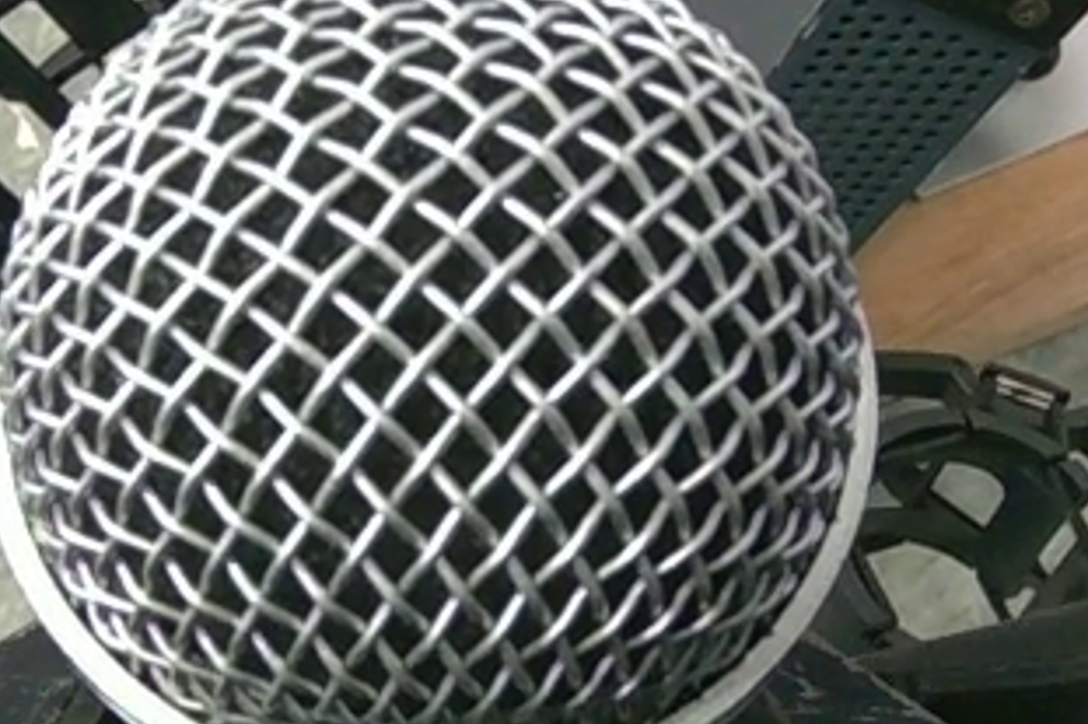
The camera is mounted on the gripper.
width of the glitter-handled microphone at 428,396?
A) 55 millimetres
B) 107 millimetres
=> A
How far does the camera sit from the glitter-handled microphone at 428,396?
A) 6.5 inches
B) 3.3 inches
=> B
